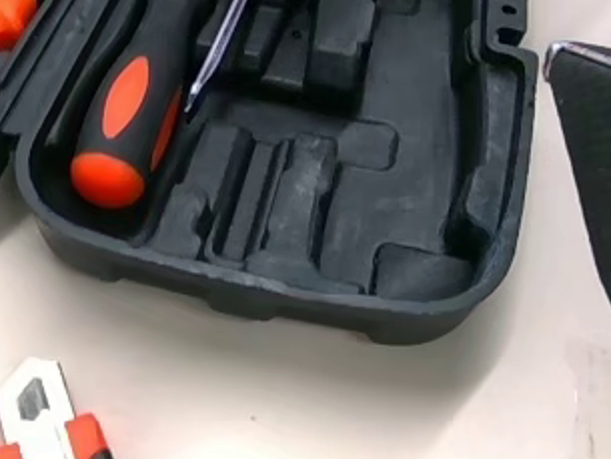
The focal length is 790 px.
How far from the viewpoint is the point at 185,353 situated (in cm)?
21.6

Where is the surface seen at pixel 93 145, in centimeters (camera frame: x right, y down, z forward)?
(-6.2, -2.4, 22.3)

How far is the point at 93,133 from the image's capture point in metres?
0.225

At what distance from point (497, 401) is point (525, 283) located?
0.038 meters

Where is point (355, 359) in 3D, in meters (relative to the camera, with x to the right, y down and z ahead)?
(0.013, 0.035, 0.220)

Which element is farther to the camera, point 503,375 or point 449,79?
point 449,79

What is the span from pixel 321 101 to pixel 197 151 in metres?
0.049

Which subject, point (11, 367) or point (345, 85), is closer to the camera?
point (11, 367)

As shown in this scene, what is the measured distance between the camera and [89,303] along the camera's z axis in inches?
8.72

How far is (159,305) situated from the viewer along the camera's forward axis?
223 millimetres

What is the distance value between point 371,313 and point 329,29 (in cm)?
10.9

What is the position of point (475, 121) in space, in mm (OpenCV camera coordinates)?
(54, -35, 256)

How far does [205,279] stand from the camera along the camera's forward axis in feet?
0.671

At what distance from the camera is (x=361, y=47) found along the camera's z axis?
26.4cm

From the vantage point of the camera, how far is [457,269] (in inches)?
9.11

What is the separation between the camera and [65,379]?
21.0cm

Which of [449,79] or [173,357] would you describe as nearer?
[173,357]

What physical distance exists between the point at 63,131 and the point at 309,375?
100mm

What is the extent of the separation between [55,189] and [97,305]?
0.116ft

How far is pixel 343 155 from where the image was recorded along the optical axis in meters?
0.254

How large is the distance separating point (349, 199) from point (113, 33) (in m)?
0.095
